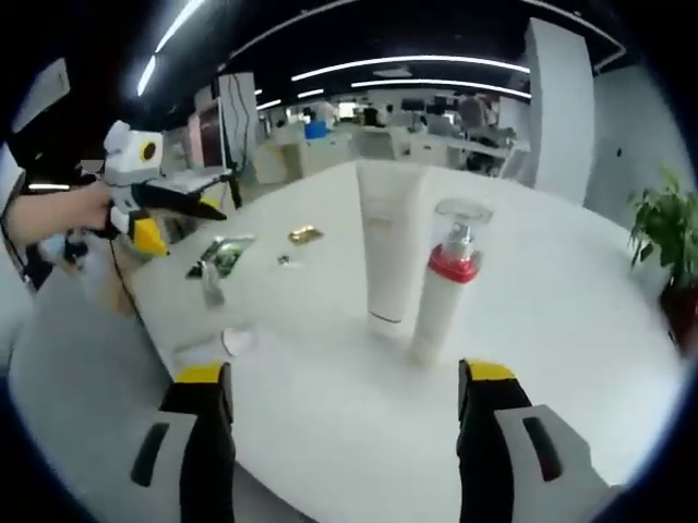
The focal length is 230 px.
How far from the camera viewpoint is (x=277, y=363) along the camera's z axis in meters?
0.241

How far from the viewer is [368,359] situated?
0.241m

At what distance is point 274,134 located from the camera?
3.276 metres

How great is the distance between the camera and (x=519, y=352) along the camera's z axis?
209 millimetres

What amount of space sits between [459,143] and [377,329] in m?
2.686

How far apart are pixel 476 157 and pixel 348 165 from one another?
251.8cm

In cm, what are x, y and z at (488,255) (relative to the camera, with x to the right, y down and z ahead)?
(27.1, -1.4, 37.8)

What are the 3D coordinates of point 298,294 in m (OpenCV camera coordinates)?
(-0.070, 0.048, 0.339)

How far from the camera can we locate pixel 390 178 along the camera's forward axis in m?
0.167

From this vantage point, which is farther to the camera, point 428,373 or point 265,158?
point 265,158

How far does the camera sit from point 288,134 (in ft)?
10.152

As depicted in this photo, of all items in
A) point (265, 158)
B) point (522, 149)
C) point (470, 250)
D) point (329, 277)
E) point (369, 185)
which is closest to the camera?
point (470, 250)

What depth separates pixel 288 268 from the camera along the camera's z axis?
39.7cm

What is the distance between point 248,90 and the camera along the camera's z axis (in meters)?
3.355

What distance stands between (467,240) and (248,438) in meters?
0.262

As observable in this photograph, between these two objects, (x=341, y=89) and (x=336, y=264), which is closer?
(x=336, y=264)

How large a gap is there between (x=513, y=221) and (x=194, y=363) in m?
0.735

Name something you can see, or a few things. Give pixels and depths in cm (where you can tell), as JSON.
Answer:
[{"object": "potted plant", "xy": [665, 229]}, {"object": "tall white tube", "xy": [387, 235], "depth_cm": 19.0}, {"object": "red collar", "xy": [453, 265], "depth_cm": 15.5}, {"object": "small white disc", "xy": [235, 341], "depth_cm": 24.2}, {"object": "small tube", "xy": [211, 286], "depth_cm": 34.9}, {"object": "crumpled gold wrapper", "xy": [305, 233], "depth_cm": 50.0}]
